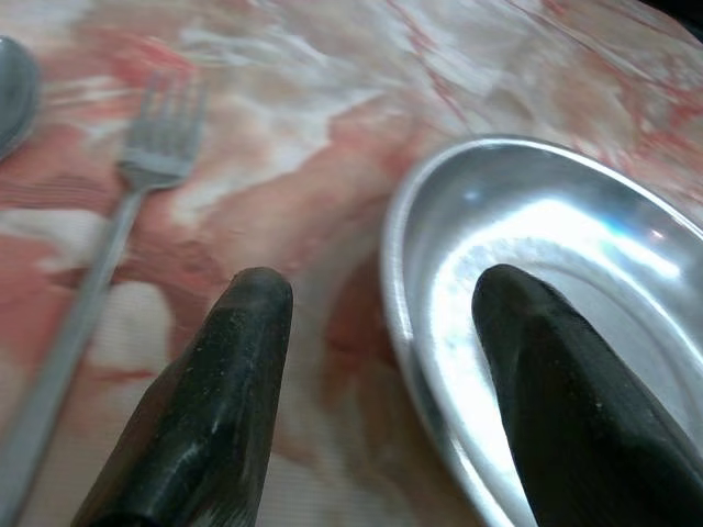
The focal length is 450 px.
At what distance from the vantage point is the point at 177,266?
0.14m

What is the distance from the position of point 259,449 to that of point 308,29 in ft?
0.88

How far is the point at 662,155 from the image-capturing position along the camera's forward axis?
342mm

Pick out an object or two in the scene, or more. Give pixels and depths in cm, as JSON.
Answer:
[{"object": "spoon bowl", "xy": [14, 87], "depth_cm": 14.2}, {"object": "fork", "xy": [105, 265], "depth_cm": 13.0}]

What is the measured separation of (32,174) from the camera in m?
0.14

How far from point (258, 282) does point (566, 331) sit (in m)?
0.06

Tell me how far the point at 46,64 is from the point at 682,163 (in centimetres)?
41.9

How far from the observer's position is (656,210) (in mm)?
211

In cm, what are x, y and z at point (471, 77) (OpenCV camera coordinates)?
(8.2, -13.1, 31.0)

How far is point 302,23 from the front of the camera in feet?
0.90

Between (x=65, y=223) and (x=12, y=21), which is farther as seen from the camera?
(x=12, y=21)

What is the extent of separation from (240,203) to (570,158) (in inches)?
5.94

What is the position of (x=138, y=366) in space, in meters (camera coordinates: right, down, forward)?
(-0.057, 0.027, 0.117)

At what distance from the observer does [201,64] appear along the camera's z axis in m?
0.21

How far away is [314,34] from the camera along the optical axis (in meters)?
0.27

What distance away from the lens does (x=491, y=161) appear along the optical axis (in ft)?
0.61

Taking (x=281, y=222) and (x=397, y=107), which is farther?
(x=397, y=107)
